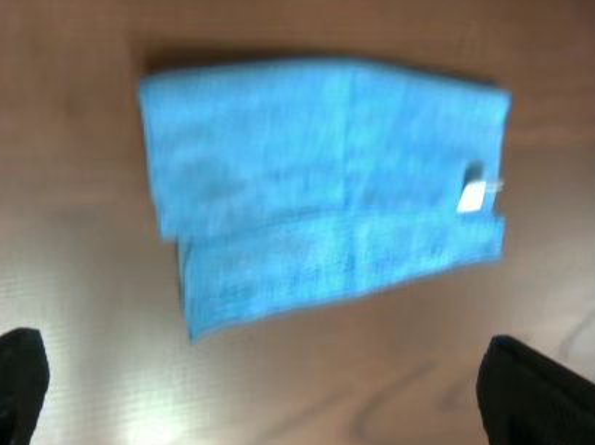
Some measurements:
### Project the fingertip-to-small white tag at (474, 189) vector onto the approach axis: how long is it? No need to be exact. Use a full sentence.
Moving straight along its axis, the tool tip reaches the level of the small white tag at (474, 189) after 280 mm.

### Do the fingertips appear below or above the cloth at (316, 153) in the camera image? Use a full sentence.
The fingertips appear below the cloth at (316, 153) in the camera image.

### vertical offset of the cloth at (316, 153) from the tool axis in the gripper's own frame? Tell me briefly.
The gripper should go 57 mm down.

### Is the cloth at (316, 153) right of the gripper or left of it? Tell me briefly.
Measured against the claw, the cloth at (316, 153) lies right.

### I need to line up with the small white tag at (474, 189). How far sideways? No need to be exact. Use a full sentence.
In the left-right direction, the small white tag at (474, 189) is displaced from the claw by 179 mm right.

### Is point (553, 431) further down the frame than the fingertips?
Yes.

